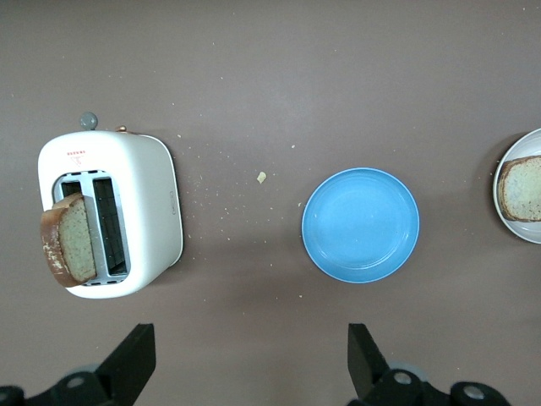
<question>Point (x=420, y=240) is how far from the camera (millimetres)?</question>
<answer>Estimated at 576 mm.</answer>
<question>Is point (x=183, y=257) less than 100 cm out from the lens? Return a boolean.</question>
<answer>true</answer>
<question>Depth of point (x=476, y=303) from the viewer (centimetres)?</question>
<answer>Approximately 58.8 cm.</answer>
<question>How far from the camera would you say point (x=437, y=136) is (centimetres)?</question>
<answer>Somewhere near 55.1 cm.</answer>
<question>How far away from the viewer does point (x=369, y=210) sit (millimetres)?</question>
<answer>That's 564 mm.</answer>
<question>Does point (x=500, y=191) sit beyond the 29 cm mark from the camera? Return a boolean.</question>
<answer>true</answer>
